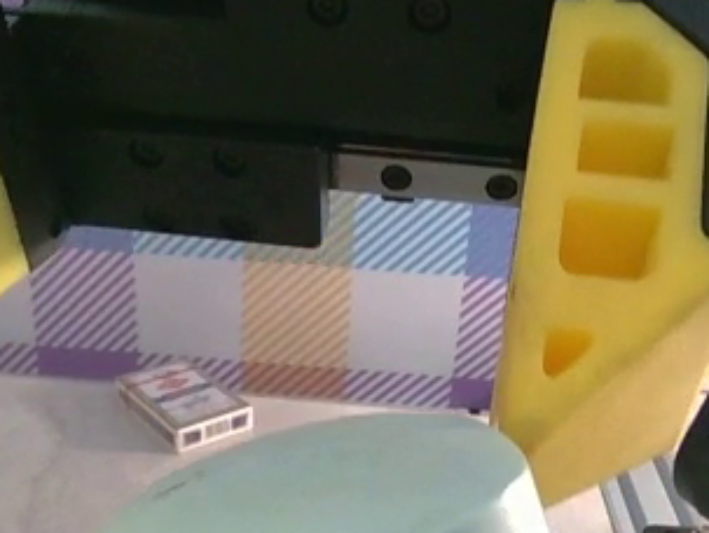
[request] Find the depth of pixel (324, 258). Use millimetres. Digits only.
[reply] 727
[request] Farther one, pixel (422, 139) or pixel (363, 216)?
[reply] pixel (363, 216)
[request] Give an estimate of the distance between pixel (324, 258) and pixel (8, 501). Use millimetres. Digits only.
[reply] 304
[request] Order pixel (672, 209) and pixel (19, 368) by distance to the camera: which is closest?
[reply] pixel (672, 209)
[request] Pixel (422, 274) and pixel (8, 501): which one is nearer to the camera?
[reply] pixel (8, 501)
